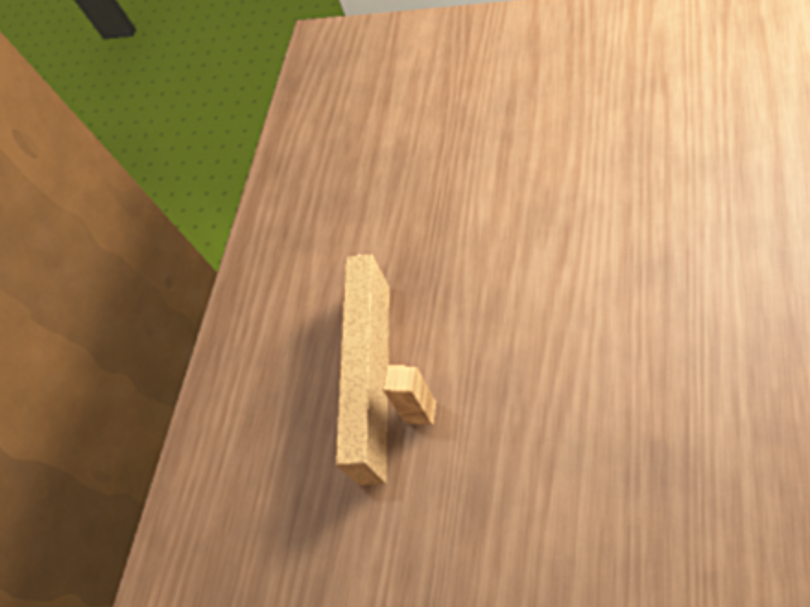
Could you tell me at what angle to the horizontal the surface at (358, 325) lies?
1 deg
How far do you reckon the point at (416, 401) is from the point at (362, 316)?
0.071 meters
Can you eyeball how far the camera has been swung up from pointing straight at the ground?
33 deg
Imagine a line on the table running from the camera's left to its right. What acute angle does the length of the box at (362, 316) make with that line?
90 deg
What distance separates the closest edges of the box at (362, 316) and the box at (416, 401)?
0.013 meters
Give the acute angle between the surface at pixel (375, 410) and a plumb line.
1 deg
